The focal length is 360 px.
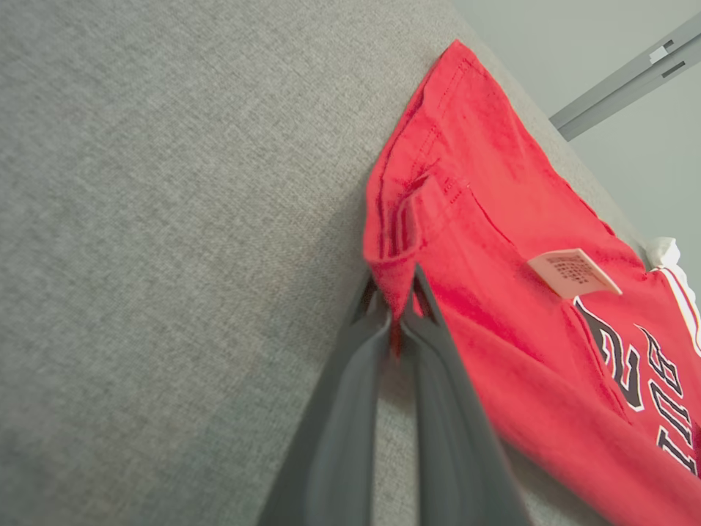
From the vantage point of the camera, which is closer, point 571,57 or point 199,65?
point 199,65

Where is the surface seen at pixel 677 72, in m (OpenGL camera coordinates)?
(0.509, 0.297, -0.491)

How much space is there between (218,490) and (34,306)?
0.193 feet

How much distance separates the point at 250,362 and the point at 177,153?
0.06 metres

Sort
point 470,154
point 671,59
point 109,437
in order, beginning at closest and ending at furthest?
point 109,437 < point 470,154 < point 671,59

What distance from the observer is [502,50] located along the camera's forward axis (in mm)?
564

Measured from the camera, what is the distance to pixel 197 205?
105 millimetres

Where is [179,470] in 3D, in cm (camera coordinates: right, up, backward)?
(-3.9, -4.8, -8.6)

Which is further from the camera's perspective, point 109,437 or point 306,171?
point 306,171

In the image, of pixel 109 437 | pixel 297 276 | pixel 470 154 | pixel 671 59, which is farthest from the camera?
pixel 671 59

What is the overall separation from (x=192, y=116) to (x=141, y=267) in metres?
0.05

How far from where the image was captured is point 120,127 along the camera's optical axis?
0.10 metres

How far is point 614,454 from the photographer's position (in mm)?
140

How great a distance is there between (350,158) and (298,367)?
8.0 centimetres

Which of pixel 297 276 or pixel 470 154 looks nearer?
pixel 297 276

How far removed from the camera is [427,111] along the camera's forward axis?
17.4 cm

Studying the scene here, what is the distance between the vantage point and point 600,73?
1.747 ft

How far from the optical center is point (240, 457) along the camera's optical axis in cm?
9.4

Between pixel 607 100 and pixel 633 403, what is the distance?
0.59 meters

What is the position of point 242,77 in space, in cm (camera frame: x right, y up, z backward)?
(-3.7, 6.4, -12.5)

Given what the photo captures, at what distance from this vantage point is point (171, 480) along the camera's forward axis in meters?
0.09

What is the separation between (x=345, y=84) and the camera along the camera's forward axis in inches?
6.03

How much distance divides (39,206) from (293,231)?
0.205ft
